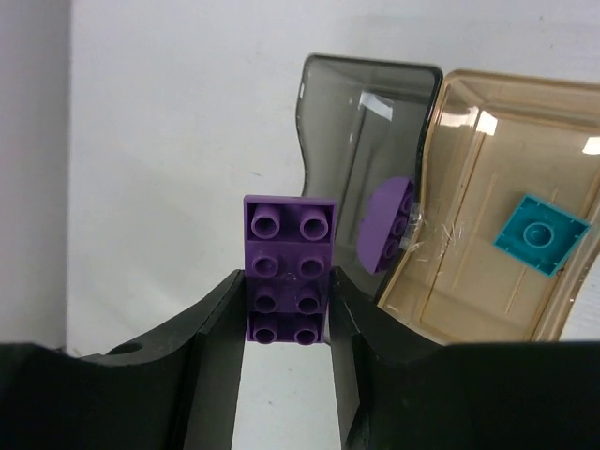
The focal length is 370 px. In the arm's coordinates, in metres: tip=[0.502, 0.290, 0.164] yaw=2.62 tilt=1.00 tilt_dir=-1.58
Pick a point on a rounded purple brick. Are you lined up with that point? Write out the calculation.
Rounded purple brick: pixel (386, 225)
Spot straight below the gripper: (288, 275)
Gap right in the image ~ -0.001 m
Gap up in the image ~ 0.017 m
Image right, in the arm's axes = (cos(yaw), sin(yaw)) = (cos(2.62), sin(2.62)) = (-0.867, 0.498)
Image up, in the arm's axes = (-sin(yaw), cos(yaw)) = (-0.498, -0.867)
Move = gap right * image right + gap up * image up = -0.001 * (-0.867, 0.498) + 0.017 * (-0.498, -0.867) = (-0.008, -0.015) m
Target = tip + move = (0.502, 0.290) + (-0.008, -0.015) = (0.494, 0.275) m
Distance to move = sqrt((-0.008)**2 + (-0.015)**2) = 0.017 m
Lined up (within 0.02 m)? 0.017 < 0.02, so yes
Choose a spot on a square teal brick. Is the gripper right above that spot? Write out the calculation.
Square teal brick: pixel (542, 234)
Spot straight below the gripper: (288, 275)
Gap right in the image ~ 0.078 m
Gap up in the image ~ 0.013 m
Image right, in the arm's axes = (cos(yaw), sin(yaw)) = (cos(2.62), sin(2.62)) = (-0.867, 0.498)
Image up, in the arm's axes = (-sin(yaw), cos(yaw)) = (-0.498, -0.867)
Move = gap right * image right + gap up * image up = 0.078 * (-0.867, 0.498) + 0.013 * (-0.498, -0.867) = (-0.074, 0.028) m
Target = tip + move = (0.502, 0.290) + (-0.074, 0.028) = (0.428, 0.318) m
Distance to move = sqrt((-0.074)**2 + 0.028**2) = 0.079 m
Lined up (within 0.02 m)? 0.079 >= 0.02, so no
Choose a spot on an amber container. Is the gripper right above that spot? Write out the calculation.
Amber container: pixel (470, 300)
Spot straight below the gripper: (288, 275)
Gap right in the image ~ 0.039 m
Gap up in the image ~ -0.031 m
Image right, in the arm's axes = (cos(yaw), sin(yaw)) = (cos(2.62), sin(2.62)) = (-0.867, 0.498)
Image up, in the arm's axes = (-sin(yaw), cos(yaw)) = (-0.498, -0.867)
Move = gap right * image right + gap up * image up = 0.039 * (-0.867, 0.498) + (-0.031) * (-0.498, -0.867) = (-0.018, 0.046) m
Target = tip + move = (0.502, 0.290) + (-0.018, 0.046) = (0.484, 0.336) m
Distance to move = sqrt((-0.018)**2 + 0.046**2) = 0.049 m
Lined up (within 0.02 m)? 0.049 >= 0.02, so no
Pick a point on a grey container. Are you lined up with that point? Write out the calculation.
Grey container: pixel (337, 122)
Spot straight below the gripper: (288, 275)
Gap right in the image ~ -0.052 m (measured parallel to the ground, though from here the point appears right of the landing spot)
Gap up in the image ~ 0.091 m
Image right, in the arm's axes = (cos(yaw), sin(yaw)) = (cos(2.62), sin(2.62)) = (-0.867, 0.498)
Image up, in the arm's axes = (-sin(yaw), cos(yaw)) = (-0.498, -0.867)
Move = gap right * image right + gap up * image up = -0.052 * (-0.867, 0.498) + 0.091 * (-0.498, -0.867) = (0.000, -0.105) m
Target = tip + move = (0.502, 0.290) + (0.000, -0.105) = (0.502, 0.185) m
Distance to move = sqrt(0.000**2 + (-0.105)**2) = 0.105 m
Lined up (within 0.02 m)? 0.105 >= 0.02, so no
